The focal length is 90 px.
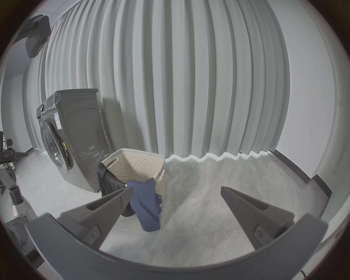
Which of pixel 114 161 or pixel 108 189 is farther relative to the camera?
pixel 114 161

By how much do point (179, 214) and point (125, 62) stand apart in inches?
53.28

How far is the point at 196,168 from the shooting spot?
0.971 metres

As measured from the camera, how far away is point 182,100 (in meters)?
0.839

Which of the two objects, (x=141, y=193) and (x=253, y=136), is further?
(x=253, y=136)

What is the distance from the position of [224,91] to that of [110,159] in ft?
3.686

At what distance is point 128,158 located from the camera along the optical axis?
67.6 centimetres

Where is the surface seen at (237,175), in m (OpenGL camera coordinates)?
(0.633, -0.362, -0.820)

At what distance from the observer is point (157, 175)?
422 mm

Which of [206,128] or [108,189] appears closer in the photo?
[108,189]

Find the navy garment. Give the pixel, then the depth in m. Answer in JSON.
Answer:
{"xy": [145, 204], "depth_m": 0.366}

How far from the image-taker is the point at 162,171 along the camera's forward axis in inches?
19.00

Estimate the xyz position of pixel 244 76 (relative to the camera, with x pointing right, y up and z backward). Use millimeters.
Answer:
(698, 642, -718)

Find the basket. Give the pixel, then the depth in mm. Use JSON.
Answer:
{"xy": [135, 164], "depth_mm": 682}

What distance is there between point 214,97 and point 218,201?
939 mm

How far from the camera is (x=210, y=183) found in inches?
30.25

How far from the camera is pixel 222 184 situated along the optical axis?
744mm

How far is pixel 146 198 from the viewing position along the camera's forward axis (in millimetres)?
356

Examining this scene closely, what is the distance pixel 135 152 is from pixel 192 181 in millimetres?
546
